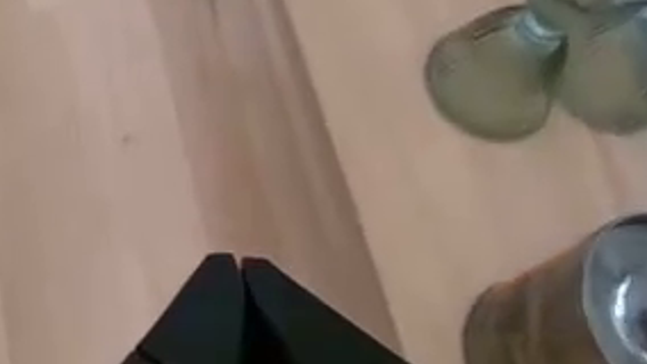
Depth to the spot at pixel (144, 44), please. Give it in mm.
543 mm
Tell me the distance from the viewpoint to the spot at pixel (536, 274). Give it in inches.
12.4 in
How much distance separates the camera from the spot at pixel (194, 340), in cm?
7.6 cm
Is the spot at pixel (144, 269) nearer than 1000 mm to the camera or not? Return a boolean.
true
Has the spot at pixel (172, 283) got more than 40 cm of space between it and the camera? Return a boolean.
true
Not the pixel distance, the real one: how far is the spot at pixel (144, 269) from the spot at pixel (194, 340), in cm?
41.2 cm
